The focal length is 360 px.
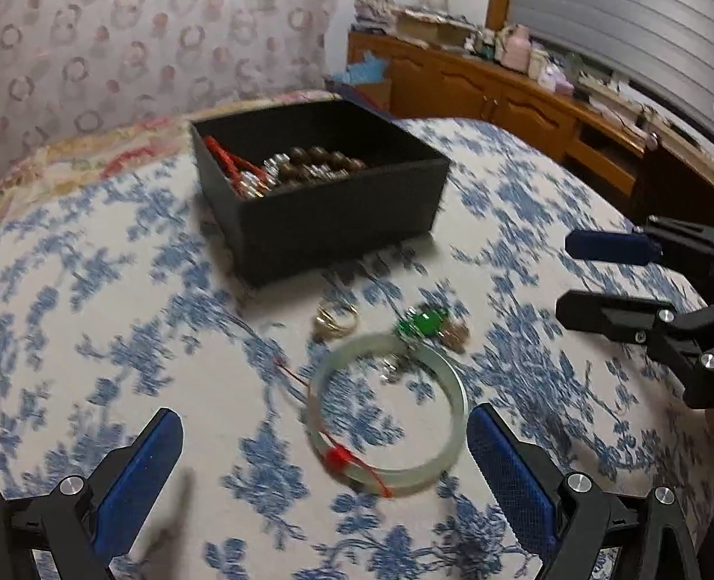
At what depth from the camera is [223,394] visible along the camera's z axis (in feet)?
0.47

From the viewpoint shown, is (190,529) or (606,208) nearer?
(190,529)

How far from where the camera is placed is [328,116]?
0.869 feet

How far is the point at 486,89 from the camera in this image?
128.9 cm

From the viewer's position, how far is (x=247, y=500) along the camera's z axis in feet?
0.37

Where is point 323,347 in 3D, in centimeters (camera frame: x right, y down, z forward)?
(-1.6, 2.7, 16.6)

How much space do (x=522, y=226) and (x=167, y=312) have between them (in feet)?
0.86

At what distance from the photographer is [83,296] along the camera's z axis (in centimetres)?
16.7

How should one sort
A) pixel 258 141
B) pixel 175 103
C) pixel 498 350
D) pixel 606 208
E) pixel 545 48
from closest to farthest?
1. pixel 498 350
2. pixel 258 141
3. pixel 606 208
4. pixel 545 48
5. pixel 175 103

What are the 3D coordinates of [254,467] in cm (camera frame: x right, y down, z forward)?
(-3.9, 6.9, 12.2)

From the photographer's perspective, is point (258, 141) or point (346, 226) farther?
point (258, 141)

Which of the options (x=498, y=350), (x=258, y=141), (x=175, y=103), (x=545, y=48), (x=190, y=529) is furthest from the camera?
(x=175, y=103)

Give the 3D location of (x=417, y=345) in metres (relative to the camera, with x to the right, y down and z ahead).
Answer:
(0.029, 0.026, 0.168)

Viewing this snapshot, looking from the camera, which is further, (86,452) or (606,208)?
(606,208)

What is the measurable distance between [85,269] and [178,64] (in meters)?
1.91

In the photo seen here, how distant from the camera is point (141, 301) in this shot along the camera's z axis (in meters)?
0.17

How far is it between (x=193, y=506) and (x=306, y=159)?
0.21m

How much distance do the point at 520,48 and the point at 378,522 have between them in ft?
5.98

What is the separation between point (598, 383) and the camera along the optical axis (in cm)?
16.7

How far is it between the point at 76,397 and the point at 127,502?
101mm

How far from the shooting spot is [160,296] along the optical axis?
0.572 ft

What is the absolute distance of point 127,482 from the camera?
0.208ft

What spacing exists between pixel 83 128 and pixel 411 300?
2.07 meters
